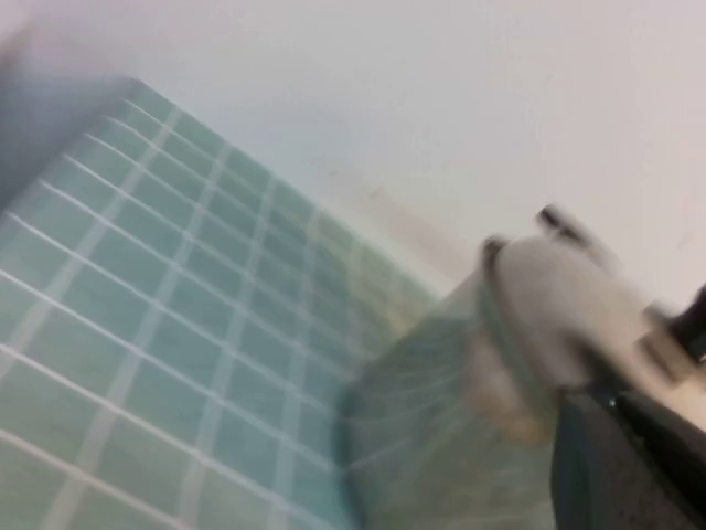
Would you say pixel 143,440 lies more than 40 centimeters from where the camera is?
No
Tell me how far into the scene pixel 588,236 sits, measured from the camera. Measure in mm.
610
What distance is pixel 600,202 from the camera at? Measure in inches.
23.3
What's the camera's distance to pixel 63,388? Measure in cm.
27.9
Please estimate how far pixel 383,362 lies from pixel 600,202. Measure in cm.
29.7
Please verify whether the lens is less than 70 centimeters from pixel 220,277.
Yes
